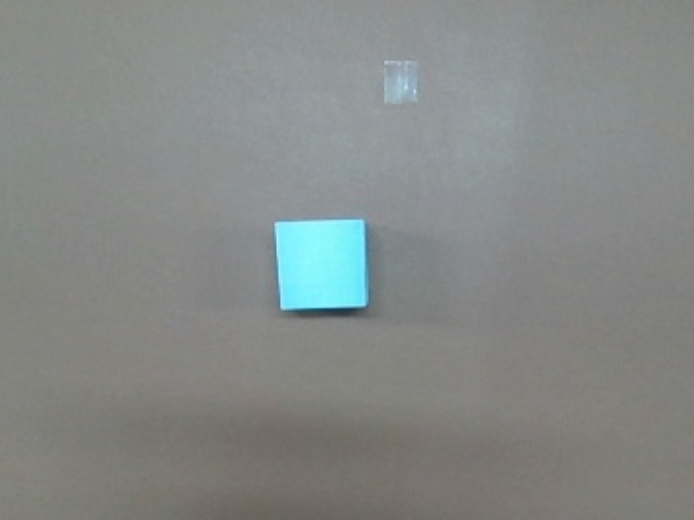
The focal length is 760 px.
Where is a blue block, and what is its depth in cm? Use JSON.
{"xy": [320, 263], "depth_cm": 53.3}
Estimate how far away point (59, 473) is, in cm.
61.5
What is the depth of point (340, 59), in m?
0.559
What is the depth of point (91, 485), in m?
0.616
